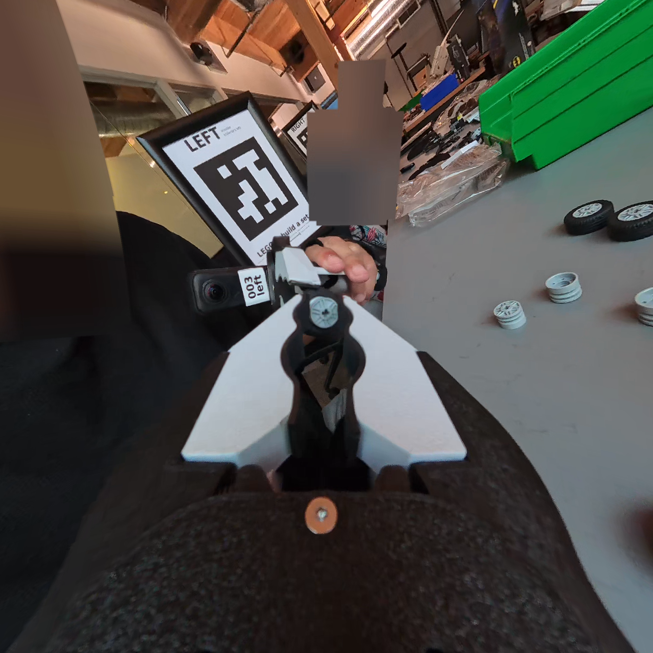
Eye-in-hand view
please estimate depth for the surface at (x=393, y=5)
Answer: 489.5 centimeters
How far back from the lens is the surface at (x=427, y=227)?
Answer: 46.4 centimeters
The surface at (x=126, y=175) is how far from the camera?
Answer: 202.2 centimeters
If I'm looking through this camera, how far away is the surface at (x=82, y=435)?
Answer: 22.0 centimeters
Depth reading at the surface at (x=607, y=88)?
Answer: 30.2 centimeters
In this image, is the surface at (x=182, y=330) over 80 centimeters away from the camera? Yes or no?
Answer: No
